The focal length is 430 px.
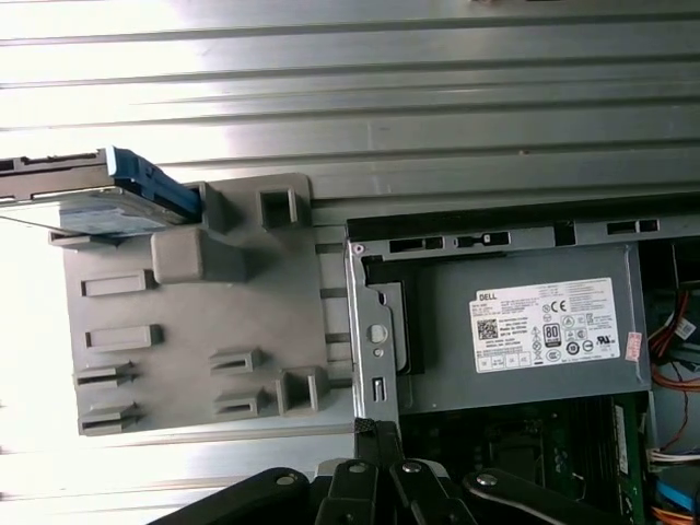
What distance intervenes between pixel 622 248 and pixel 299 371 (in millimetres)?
252

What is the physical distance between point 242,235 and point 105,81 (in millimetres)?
188

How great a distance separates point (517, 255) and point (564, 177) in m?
0.21

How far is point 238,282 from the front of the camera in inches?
14.47

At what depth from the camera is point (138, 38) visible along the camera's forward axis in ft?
1.26

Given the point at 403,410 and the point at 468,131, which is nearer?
the point at 403,410

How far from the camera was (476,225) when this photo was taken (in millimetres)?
216

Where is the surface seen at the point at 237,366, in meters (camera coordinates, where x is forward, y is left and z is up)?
(0.350, 0.091, -0.080)

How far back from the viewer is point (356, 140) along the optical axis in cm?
38.6

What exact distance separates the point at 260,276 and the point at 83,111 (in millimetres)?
218

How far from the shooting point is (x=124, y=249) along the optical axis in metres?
0.37

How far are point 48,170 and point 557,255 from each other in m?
0.27

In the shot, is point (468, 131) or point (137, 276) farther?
point (468, 131)

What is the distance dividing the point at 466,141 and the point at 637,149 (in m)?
0.16

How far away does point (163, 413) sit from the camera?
36.9 centimetres

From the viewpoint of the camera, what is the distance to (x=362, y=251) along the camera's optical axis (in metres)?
0.21

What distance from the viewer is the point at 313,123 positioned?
1.266 feet

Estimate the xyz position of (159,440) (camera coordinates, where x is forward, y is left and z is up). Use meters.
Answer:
(0.373, 0.167, -0.150)

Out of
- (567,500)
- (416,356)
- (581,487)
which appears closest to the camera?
(567,500)

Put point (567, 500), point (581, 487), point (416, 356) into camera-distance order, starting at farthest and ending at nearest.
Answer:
point (581, 487)
point (416, 356)
point (567, 500)

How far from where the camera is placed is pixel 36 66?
38.2 centimetres

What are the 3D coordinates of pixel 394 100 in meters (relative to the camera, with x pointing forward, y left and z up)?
(0.388, -0.039, 0.151)
